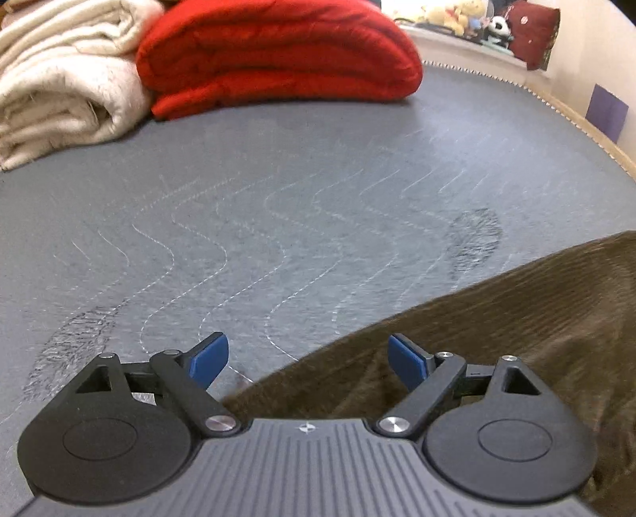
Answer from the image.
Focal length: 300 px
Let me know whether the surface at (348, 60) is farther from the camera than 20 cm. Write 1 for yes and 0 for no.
1
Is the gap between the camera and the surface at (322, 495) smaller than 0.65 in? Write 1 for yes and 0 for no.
0
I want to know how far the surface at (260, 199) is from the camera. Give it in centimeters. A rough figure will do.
32 cm, roughly.
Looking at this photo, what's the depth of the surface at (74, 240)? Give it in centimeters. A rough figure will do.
The surface at (74, 240) sits about 28 cm away.
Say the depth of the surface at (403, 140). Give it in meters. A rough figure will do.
0.44 m.
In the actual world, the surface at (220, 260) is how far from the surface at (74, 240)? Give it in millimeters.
Roughly 211 mm in a straight line.
